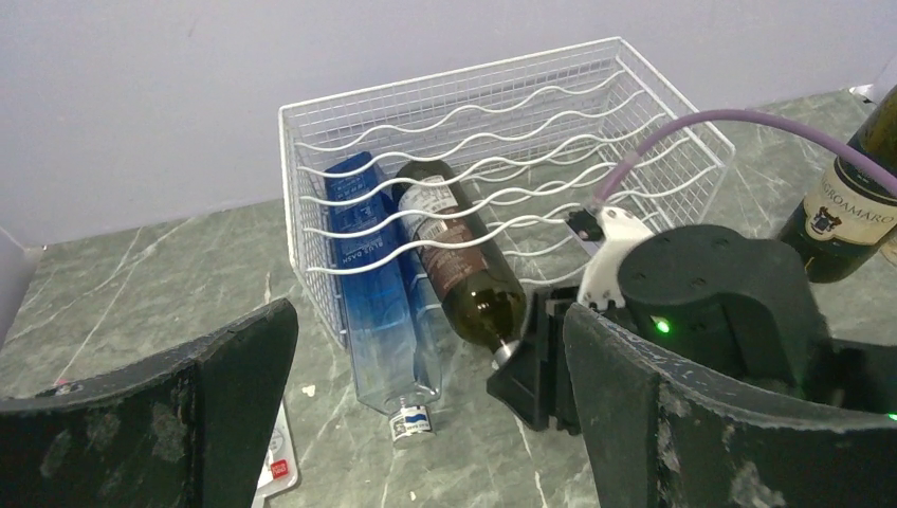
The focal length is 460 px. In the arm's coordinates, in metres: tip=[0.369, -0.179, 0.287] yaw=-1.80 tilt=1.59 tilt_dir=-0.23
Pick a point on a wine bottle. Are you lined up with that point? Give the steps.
Wine bottle: pixel (839, 227)
Going straight down, the gripper lands at: (455, 504)
Gap right in the image ≈ 0.346 m
Gap up in the image ≈ 0.203 m
Image right, in the arm's axes = (cos(yaw), sin(yaw)) = (cos(-1.80), sin(-1.80)) = (-0.227, -0.974)
Image up, in the arm's axes = (-sin(yaw), cos(yaw)) = (0.974, -0.227)
Move = gap right · image right + gap up · image up = 0.346 · (-0.227, -0.974) + 0.203 · (0.974, -0.227) = (0.119, -0.383) m
Goal = tip + move = (0.369, -0.179) + (0.119, -0.383) = (0.488, -0.562) m
Length of the move = √(0.119² + (-0.383)²) = 0.401 m
Lined up (within 0.02 m)? 0.401 ≥ 0.02, so no
